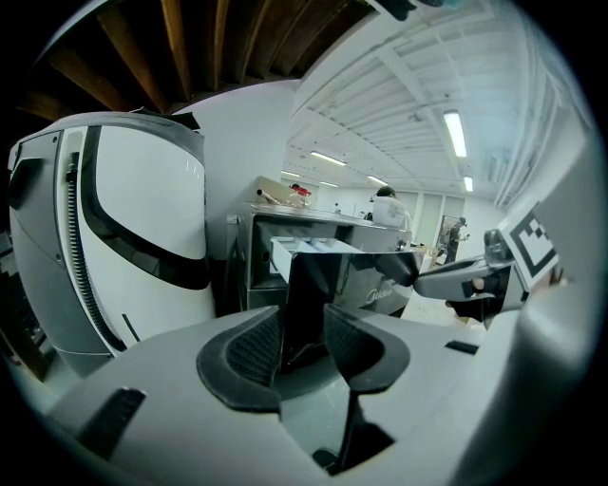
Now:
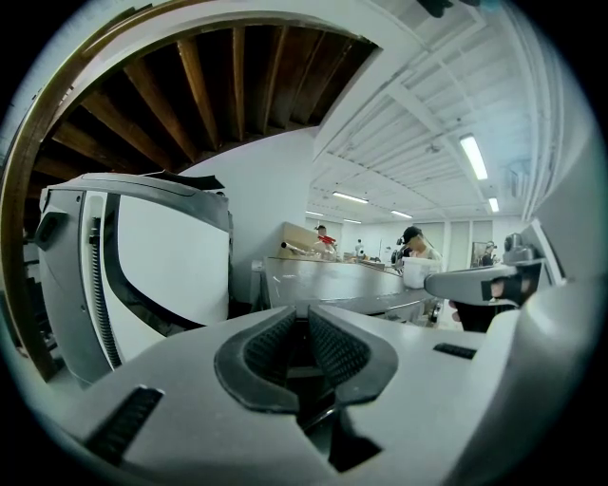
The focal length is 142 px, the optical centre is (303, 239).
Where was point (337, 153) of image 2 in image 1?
[318, 110]
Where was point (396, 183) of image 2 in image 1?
[376, 148]
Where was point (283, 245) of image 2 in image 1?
[259, 192]
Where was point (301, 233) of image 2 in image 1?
[277, 188]
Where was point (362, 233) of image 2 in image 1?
[338, 197]
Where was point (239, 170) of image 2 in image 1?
[212, 121]
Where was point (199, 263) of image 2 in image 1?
[177, 190]
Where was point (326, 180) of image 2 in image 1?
[304, 139]
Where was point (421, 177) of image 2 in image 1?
[401, 146]
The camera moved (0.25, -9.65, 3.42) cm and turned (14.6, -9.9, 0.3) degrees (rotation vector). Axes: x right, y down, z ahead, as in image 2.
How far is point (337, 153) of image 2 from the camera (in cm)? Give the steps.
In image 1: (318, 110)
Lens distortion: too large to triangulate
Depth ~ 245.9 cm
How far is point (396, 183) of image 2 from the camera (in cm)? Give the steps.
In image 1: (376, 148)
Lens distortion: too large to triangulate
Depth ~ 312.9 cm
